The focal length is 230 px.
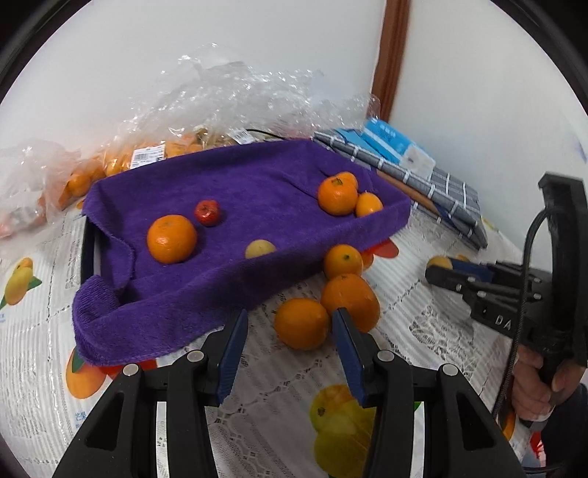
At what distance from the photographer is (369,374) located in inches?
2.76

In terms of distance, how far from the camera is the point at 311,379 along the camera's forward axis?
4.83 inches

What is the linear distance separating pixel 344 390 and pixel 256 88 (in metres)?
0.49

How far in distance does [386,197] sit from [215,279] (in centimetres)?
23.3

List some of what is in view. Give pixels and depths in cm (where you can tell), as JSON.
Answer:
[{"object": "purple towel-lined tray", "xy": [235, 279], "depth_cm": 12.7}, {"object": "small yellow fruit", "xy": [260, 249]}, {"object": "small red fruit", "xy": [207, 212], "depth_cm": 18.7}]

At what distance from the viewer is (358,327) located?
12.9cm

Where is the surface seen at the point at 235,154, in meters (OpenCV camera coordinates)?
(-0.076, -0.140, 0.285)

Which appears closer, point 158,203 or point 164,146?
point 158,203

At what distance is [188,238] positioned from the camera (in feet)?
0.52

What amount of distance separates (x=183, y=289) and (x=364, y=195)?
20.3 centimetres

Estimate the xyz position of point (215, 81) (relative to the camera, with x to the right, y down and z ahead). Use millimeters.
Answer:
(-141, -326, 314)

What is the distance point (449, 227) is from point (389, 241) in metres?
0.14

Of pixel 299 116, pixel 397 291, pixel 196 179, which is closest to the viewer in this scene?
pixel 397 291

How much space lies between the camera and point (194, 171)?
0.26 metres

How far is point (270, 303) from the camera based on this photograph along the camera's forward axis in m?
0.16

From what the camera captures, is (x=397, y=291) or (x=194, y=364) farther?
(x=397, y=291)

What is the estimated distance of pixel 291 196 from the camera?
25.6 centimetres

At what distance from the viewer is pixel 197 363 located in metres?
0.07
